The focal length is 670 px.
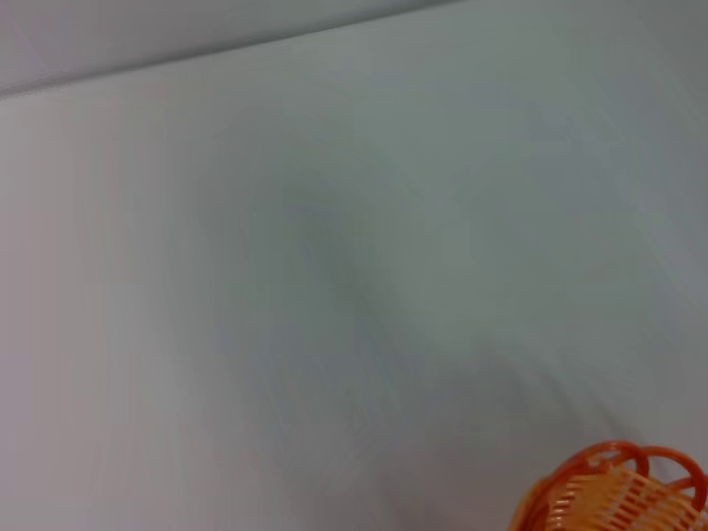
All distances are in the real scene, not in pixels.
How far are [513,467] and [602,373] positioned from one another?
8.0 cm

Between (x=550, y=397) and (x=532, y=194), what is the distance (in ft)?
0.400

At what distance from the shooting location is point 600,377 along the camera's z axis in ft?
1.118

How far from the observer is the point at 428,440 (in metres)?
0.286

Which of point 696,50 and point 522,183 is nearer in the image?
point 522,183

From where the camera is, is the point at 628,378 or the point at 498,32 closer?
the point at 628,378

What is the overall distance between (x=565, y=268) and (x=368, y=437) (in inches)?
6.28

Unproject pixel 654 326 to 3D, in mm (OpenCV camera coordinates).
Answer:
(169, 32, 374)

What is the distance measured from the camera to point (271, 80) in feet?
1.141

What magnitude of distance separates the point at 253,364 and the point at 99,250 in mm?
76

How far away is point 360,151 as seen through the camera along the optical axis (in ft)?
1.144

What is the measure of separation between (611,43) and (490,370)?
11.99 inches

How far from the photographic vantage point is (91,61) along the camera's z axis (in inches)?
12.13

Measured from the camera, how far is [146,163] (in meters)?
0.296

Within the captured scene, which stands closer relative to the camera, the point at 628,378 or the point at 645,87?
the point at 628,378

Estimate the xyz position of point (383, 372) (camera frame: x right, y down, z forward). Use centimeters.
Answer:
(1.6, 4.5, 29.2)

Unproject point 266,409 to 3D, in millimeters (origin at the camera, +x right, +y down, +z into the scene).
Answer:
(-31, 55, 264)

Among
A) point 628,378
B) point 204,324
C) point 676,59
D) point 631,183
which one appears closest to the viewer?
point 204,324

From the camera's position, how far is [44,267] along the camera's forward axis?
25.7 centimetres

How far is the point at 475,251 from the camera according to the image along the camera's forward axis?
347 millimetres

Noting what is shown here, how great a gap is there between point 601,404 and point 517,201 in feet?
0.383

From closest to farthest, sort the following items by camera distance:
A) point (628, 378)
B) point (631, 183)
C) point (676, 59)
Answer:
point (628, 378)
point (631, 183)
point (676, 59)

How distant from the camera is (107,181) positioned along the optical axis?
0.932 feet
